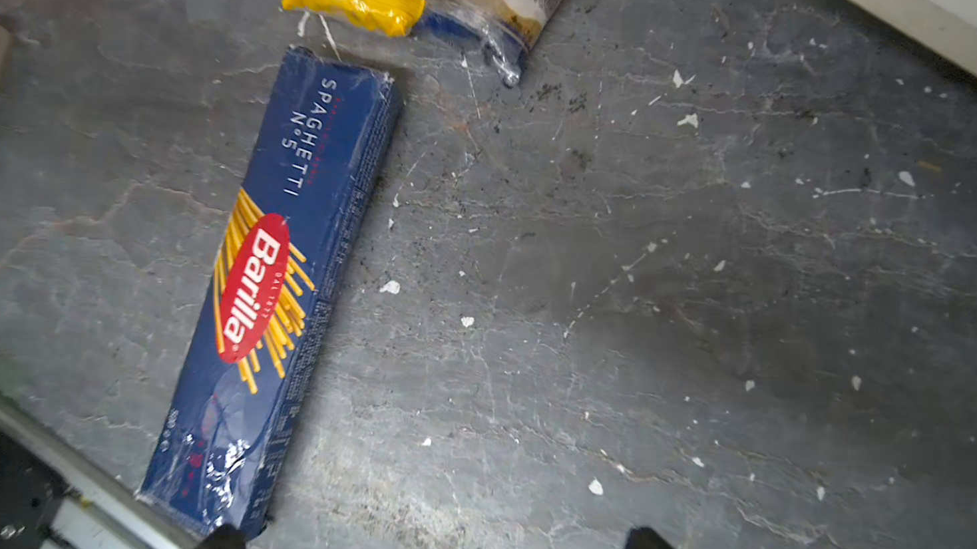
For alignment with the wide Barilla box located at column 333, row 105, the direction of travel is left.
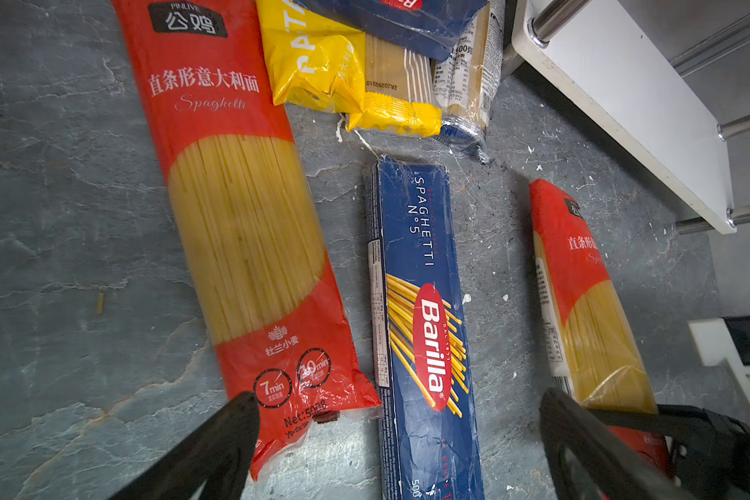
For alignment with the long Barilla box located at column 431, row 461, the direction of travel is right.
